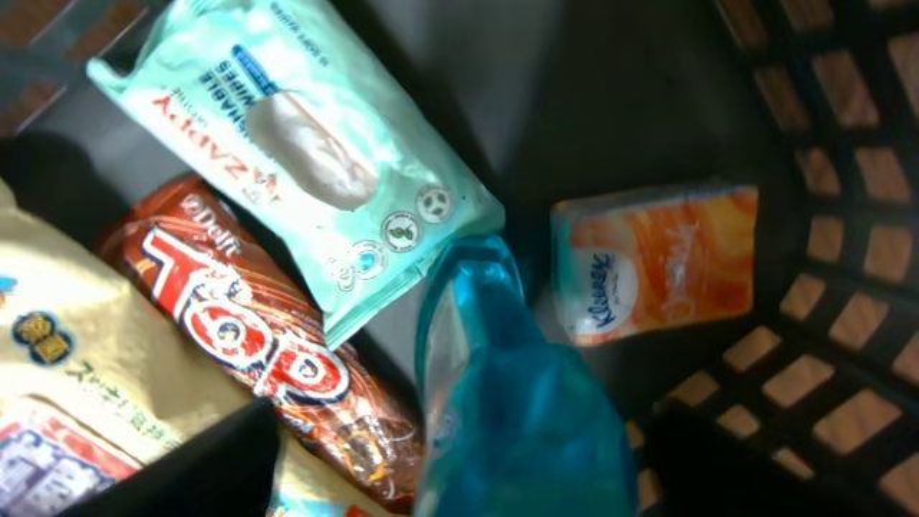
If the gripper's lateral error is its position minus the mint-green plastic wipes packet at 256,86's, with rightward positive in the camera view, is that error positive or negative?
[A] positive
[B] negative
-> [A]
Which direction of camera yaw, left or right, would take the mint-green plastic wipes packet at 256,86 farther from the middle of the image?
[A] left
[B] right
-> [B]
